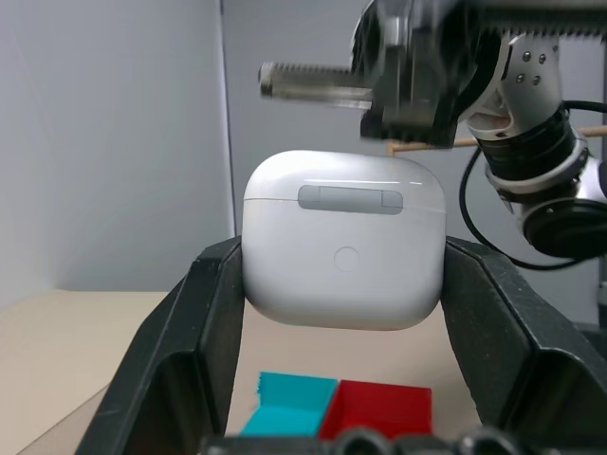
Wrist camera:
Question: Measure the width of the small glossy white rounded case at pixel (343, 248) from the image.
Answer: My estimate is 50 mm.

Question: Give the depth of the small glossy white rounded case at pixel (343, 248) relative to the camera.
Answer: Estimated at 90 mm.

